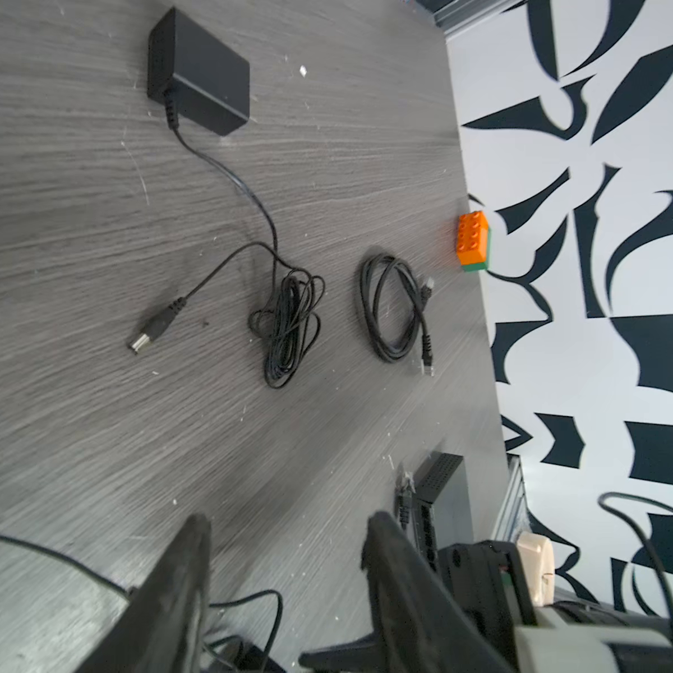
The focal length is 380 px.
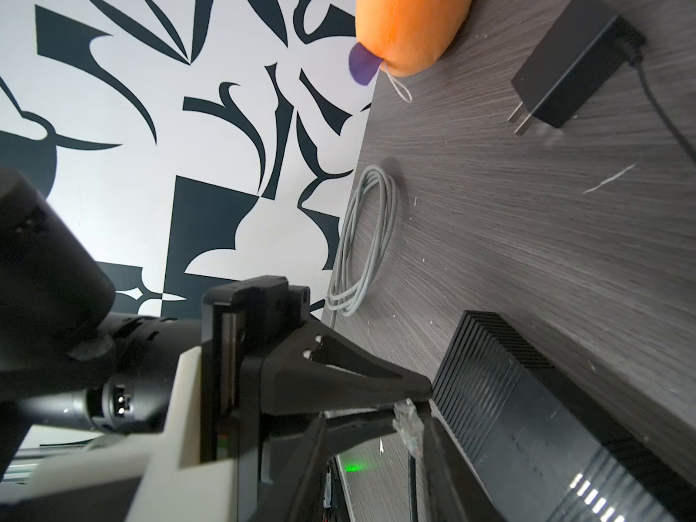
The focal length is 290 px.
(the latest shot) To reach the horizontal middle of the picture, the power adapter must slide left.
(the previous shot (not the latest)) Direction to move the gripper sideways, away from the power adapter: right.
